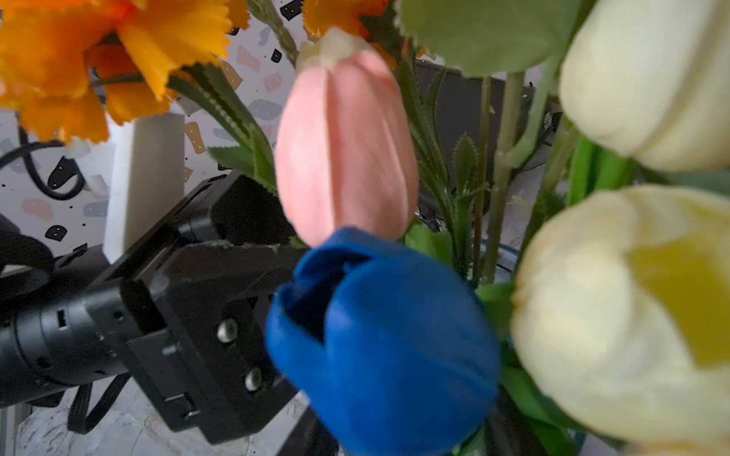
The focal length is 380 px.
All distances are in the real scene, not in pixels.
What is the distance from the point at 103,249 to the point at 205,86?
91 millimetres

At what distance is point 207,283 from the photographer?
124mm

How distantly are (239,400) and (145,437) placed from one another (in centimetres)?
41.9

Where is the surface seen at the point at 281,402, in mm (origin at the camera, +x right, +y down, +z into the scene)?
(-28, 57, 146)

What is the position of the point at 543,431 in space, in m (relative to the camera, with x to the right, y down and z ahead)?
(0.042, 0.044, 0.087)

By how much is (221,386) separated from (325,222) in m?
0.074

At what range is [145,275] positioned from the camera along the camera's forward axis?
0.143m

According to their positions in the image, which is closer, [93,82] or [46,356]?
[93,82]

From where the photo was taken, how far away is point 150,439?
0.469m

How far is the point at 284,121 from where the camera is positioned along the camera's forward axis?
10.1 centimetres

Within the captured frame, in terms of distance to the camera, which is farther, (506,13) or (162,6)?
(162,6)

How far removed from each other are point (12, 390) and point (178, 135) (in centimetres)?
11.9

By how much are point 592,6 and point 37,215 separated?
0.688 m

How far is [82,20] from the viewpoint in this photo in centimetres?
10.0

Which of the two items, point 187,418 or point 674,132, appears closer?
point 674,132

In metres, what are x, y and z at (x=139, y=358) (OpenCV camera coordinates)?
(-0.074, 0.040, 0.141)

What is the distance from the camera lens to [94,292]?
135 millimetres

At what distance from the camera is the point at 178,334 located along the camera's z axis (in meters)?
0.130

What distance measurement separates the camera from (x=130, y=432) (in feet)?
1.595

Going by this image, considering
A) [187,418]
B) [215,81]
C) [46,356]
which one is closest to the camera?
[215,81]

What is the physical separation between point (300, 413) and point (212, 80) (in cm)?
35.4

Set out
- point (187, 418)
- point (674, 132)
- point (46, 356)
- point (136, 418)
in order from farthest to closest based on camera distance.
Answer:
point (136, 418) > point (46, 356) > point (187, 418) > point (674, 132)

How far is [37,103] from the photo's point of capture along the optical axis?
0.342 ft
